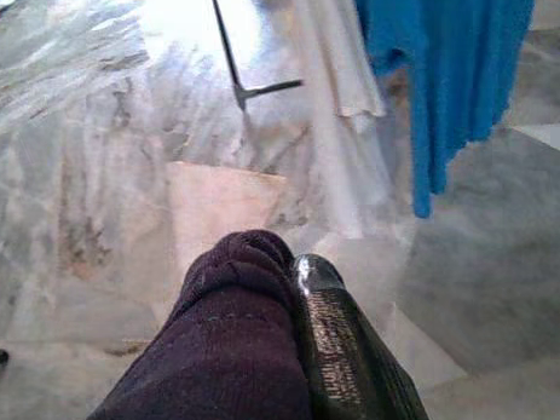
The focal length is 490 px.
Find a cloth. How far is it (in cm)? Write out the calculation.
Location: (350, 99)
Opposite edges: (311, 106), (381, 97)
Apparent size = √((381 - 311)² + (106 - 97)²) = 71 px
Actual size ≈ 8.5 cm
Depth = focal length · actual size / apparent size = 490 · 8.5 / 71 = 58.7 cm
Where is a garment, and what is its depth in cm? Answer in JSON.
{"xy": [480, 19], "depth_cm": 60.2}
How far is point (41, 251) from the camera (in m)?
1.238
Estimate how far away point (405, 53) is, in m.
0.542
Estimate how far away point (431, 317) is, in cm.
86.5
